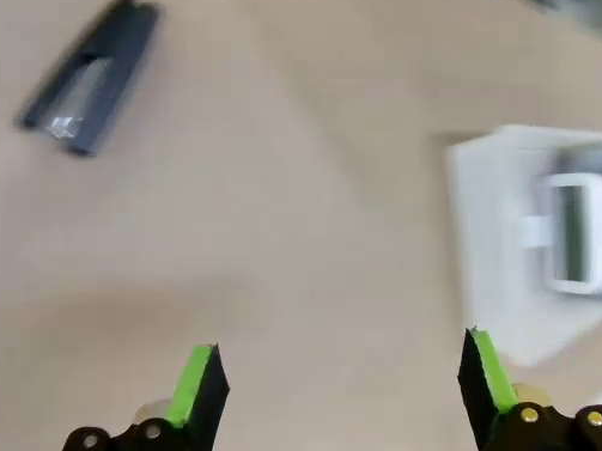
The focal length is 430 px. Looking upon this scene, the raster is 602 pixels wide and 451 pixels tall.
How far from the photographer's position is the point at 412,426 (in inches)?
14.98

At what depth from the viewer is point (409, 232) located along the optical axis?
1.239ft

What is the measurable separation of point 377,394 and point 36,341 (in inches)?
11.14

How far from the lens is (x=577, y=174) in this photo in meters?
0.412

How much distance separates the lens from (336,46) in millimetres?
348

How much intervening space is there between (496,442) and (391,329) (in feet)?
0.967

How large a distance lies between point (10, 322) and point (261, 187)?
0.210m

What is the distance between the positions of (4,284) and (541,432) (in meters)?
0.307

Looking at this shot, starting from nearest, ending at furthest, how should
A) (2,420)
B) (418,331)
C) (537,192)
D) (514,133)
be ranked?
(2,420), (514,133), (418,331), (537,192)

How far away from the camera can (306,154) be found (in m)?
0.337

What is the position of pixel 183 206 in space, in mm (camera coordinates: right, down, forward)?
(-83, -13, 299)

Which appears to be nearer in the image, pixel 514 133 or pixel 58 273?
pixel 58 273

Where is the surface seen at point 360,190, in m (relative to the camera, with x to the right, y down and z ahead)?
(0.050, -0.029, 0.357)

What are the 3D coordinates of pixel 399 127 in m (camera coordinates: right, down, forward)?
(0.087, -0.087, 0.374)

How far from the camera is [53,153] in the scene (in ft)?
0.853

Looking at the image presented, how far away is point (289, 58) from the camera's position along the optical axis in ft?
1.084

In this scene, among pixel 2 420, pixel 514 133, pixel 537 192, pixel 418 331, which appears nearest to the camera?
pixel 2 420

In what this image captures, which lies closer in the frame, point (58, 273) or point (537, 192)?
point (58, 273)

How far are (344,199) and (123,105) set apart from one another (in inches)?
7.28

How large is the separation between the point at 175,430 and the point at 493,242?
340 mm

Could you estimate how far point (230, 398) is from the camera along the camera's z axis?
0.313 m

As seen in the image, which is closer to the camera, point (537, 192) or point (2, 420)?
point (2, 420)

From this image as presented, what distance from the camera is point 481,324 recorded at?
396 mm
